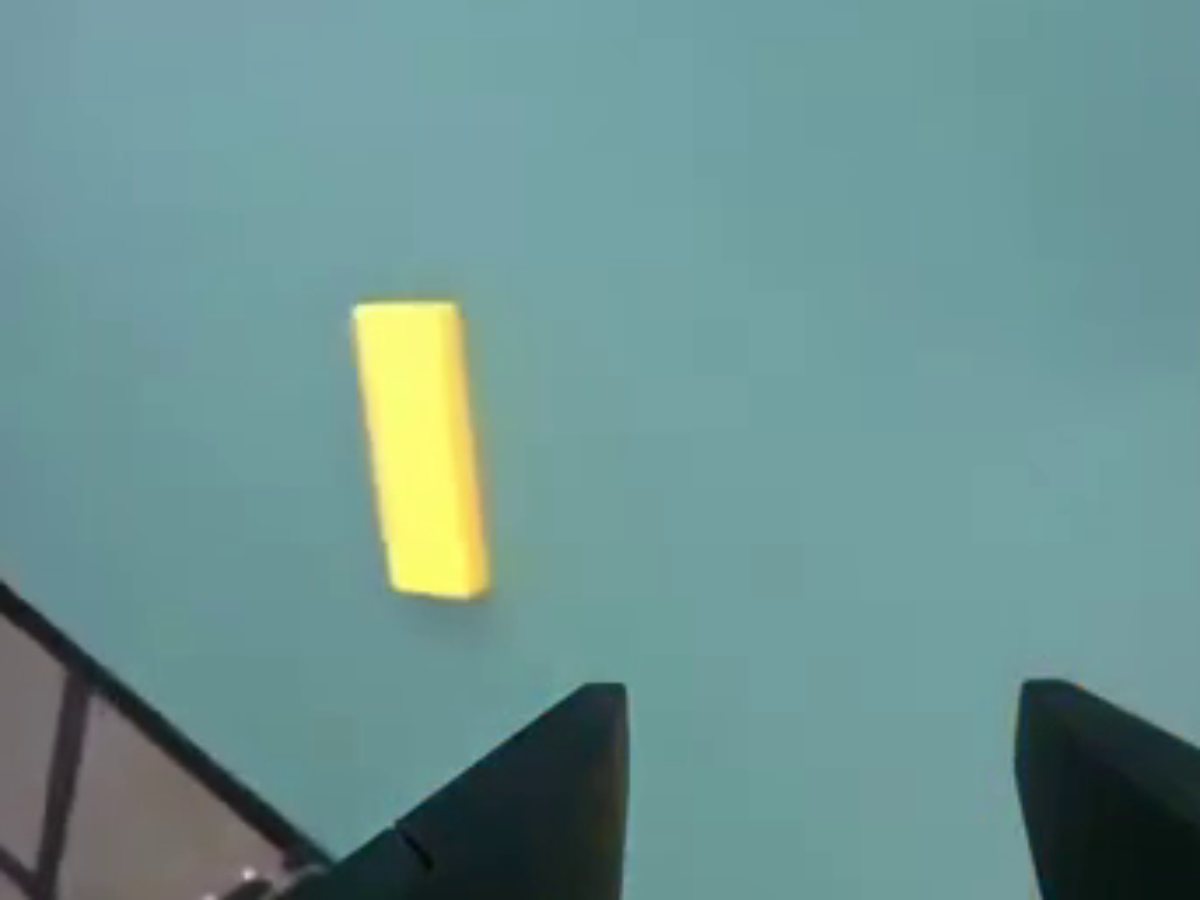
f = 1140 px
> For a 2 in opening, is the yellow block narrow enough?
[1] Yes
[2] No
[1]
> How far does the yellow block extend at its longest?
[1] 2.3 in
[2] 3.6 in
[2]
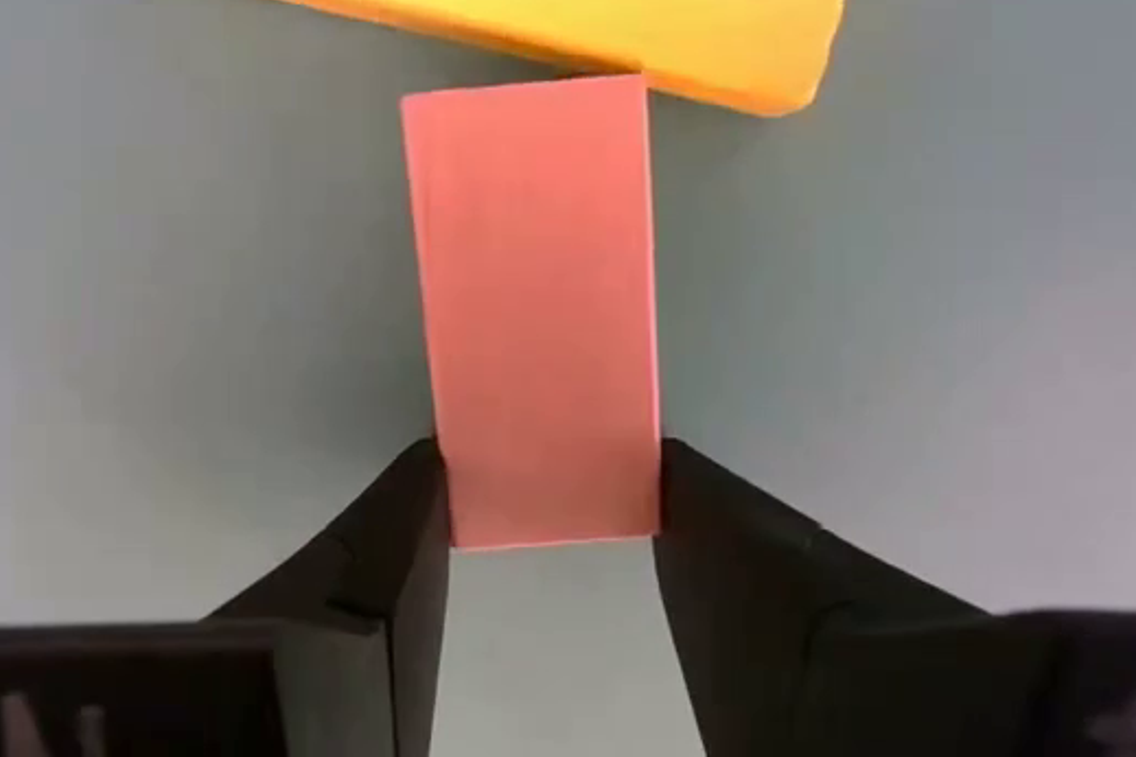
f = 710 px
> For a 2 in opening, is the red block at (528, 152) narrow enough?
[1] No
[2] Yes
[2]
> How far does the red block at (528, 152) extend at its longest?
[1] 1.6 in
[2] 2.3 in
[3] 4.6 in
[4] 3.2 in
[2]
